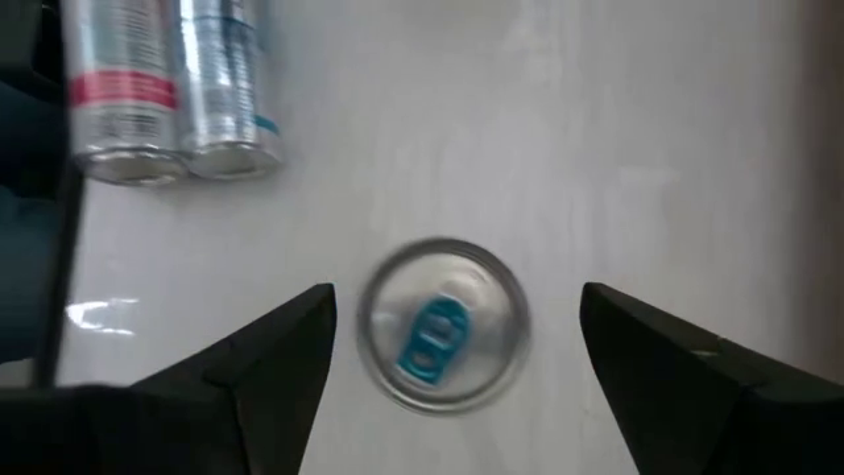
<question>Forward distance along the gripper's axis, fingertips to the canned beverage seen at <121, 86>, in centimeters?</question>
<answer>14.1</answer>
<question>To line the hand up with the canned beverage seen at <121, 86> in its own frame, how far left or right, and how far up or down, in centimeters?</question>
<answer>16.8 to the left; 5.2 up</answer>
